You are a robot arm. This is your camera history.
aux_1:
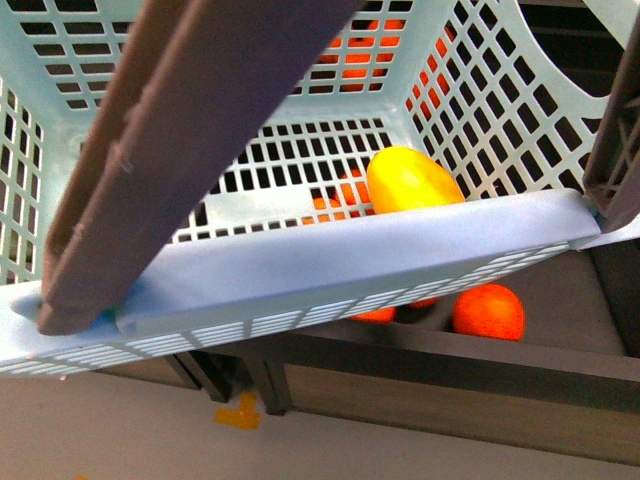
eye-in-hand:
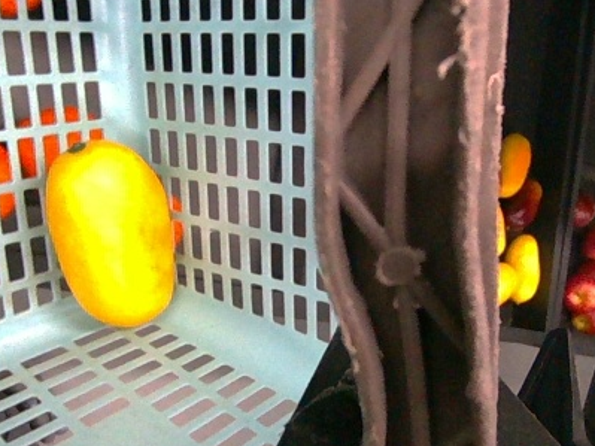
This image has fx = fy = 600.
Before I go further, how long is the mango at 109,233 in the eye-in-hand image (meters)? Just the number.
0.10
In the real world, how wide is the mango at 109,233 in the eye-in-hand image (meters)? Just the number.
0.06
